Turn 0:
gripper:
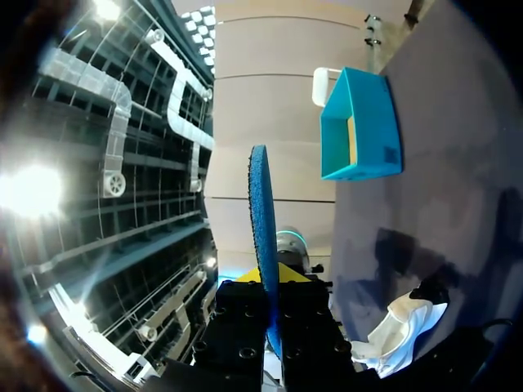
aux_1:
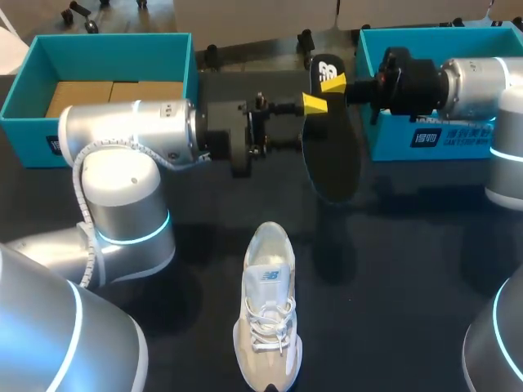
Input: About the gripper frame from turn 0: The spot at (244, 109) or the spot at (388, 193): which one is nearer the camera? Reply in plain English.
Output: The spot at (388, 193) is nearer the lens.
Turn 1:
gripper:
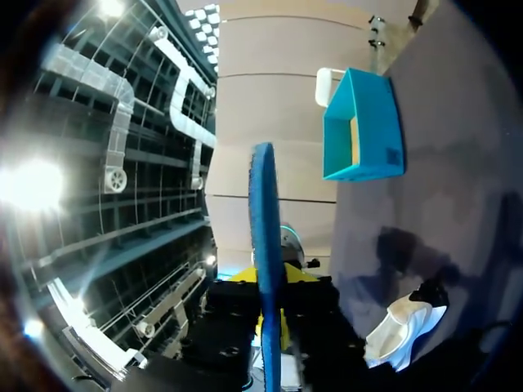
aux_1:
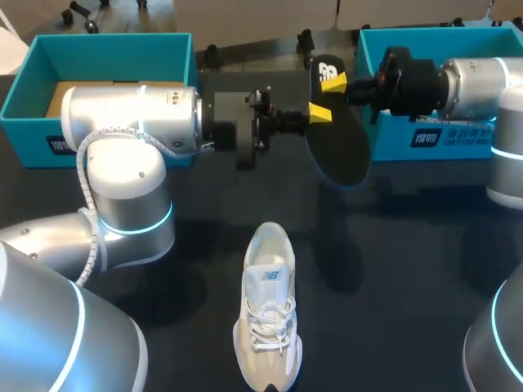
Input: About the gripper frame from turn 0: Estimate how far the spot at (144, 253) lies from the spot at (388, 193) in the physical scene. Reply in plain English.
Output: Around 16.7 ft.
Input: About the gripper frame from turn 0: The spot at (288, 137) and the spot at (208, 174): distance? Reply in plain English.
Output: Roughly 3.2 ft.
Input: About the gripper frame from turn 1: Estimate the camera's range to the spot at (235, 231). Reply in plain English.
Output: Looks like 6.4 ft.
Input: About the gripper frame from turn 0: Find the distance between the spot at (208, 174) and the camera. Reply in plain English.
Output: Its depth is about 5.8 ft.
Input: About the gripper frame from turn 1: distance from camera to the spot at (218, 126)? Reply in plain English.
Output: Somewhere near 5.8 ft.
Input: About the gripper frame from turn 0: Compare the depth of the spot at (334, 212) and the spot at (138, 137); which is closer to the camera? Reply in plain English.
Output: The nearer one is the spot at (334, 212).
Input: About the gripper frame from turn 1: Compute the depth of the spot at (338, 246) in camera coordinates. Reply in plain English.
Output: The spot at (338, 246) sits about 2.8 ft away.
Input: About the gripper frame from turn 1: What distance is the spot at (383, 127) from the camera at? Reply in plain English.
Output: Roughly 1.1 ft from the viewpoint.
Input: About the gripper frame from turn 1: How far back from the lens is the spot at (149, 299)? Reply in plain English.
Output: Its depth is about 11.6 ft.
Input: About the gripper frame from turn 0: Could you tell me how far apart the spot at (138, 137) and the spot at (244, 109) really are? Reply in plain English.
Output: That's roughly 11.7 ft.
